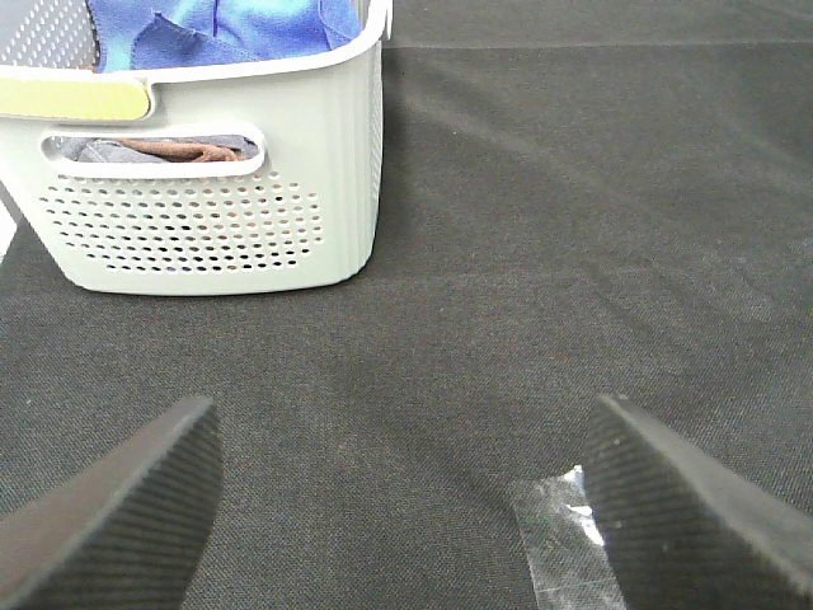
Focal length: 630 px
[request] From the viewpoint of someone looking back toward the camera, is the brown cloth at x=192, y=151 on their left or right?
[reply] Right
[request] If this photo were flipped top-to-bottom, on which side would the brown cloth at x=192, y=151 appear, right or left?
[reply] Left
